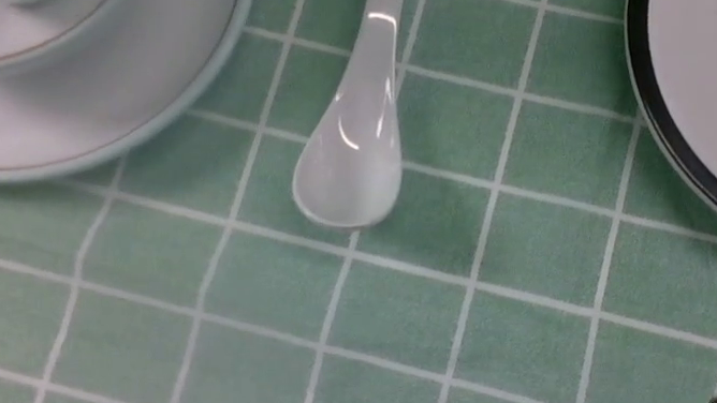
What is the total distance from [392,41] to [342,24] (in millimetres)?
24

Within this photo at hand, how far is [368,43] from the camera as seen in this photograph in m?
0.39

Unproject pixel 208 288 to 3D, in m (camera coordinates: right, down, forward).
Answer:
(-0.056, 0.033, 0.375)

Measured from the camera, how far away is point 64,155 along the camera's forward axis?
378 millimetres

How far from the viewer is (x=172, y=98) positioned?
0.38 metres

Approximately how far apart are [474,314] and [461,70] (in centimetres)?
9.9

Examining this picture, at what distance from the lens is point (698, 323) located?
35.6 cm

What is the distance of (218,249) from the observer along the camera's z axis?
1.241 ft

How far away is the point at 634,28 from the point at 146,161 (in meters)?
0.20

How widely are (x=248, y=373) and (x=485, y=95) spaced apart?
141 mm

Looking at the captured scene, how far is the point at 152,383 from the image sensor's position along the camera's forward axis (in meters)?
0.37

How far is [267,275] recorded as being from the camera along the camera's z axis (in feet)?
1.23

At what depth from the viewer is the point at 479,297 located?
0.36m

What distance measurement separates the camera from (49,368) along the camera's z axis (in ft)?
1.22

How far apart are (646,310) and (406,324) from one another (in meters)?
0.09

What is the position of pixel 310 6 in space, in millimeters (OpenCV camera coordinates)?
(-19, -79, 401)

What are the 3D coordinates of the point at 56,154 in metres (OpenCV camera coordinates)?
(-0.113, -0.018, 0.379)

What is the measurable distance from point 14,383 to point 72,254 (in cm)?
5.1
